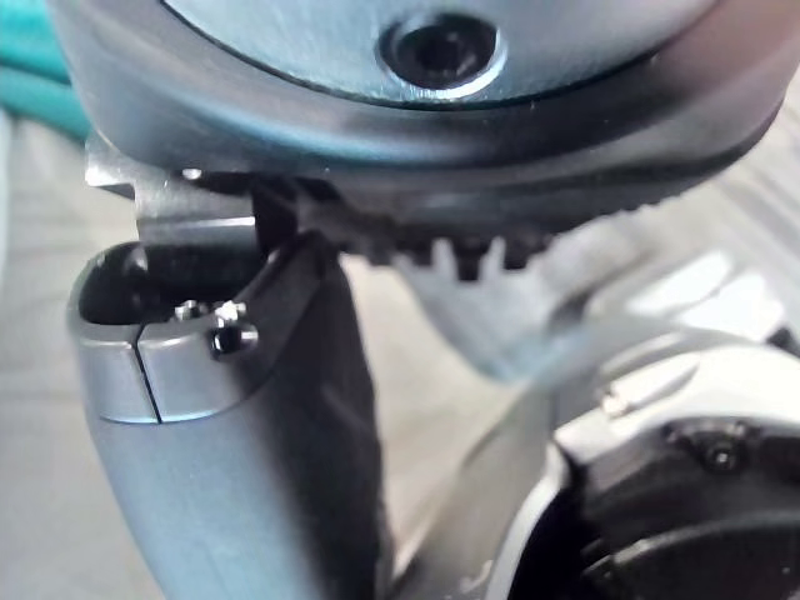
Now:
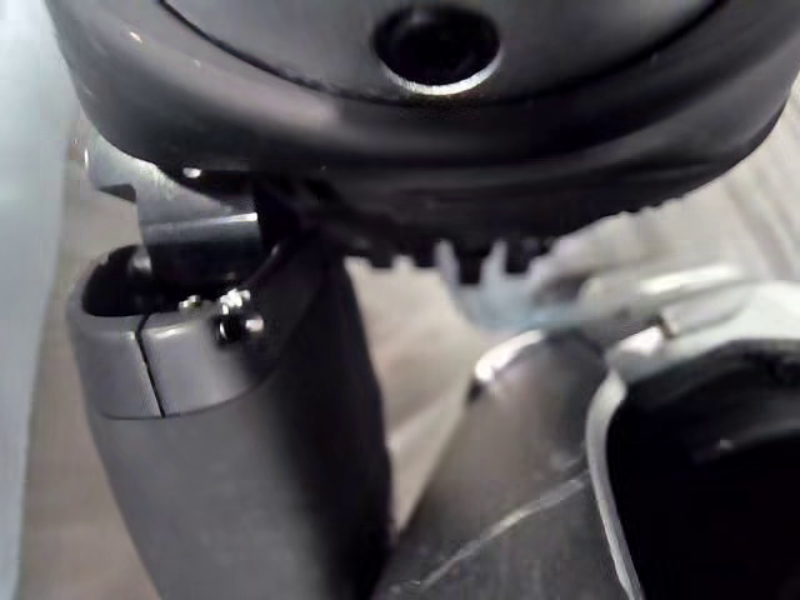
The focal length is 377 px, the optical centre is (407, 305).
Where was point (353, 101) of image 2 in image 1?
moved
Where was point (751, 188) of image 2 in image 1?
hidden
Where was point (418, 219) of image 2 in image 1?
on the gripper
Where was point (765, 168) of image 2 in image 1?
hidden
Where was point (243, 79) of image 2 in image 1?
moved
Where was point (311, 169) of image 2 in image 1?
on the gripper
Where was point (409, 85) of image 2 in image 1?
moved
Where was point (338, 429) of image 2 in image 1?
on the gripper
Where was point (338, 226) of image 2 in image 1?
on the gripper
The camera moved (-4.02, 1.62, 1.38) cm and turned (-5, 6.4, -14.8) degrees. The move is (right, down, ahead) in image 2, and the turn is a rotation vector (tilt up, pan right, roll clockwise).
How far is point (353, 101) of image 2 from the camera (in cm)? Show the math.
Match in image 1: it moved, so can't triangulate
Estimated depth ≈ 4.5 cm
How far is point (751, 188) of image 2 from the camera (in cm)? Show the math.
Match in image 1: hidden, so can't triangulate
Estimated depth ≈ 49.6 cm
